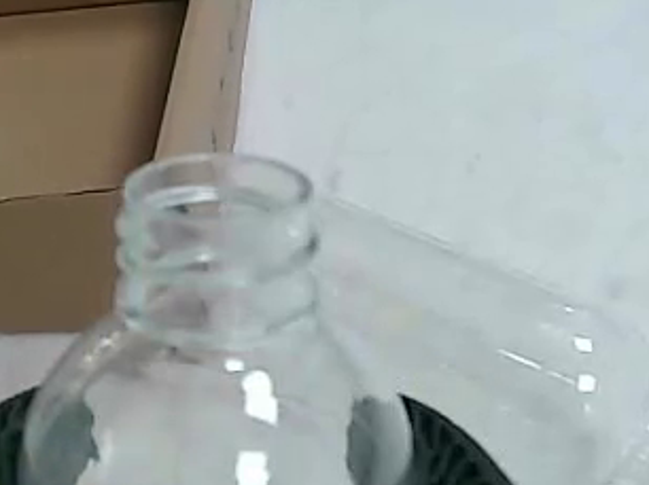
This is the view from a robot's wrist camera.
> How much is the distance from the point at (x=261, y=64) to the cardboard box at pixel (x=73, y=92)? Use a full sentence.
From the point at (x=261, y=64) to the cardboard box at pixel (x=73, y=92) it is 6.4 cm.
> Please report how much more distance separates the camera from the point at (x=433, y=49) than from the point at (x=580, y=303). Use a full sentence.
The point at (x=433, y=49) is more remote from the camera than the point at (x=580, y=303) by 7.5 cm.
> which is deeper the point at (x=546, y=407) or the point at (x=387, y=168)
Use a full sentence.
Of the point at (x=546, y=407) and the point at (x=387, y=168), the camera is farther from the point at (x=387, y=168).
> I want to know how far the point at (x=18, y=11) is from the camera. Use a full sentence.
Along the camera's viewing axis, the point at (x=18, y=11) is 34.8 cm out.
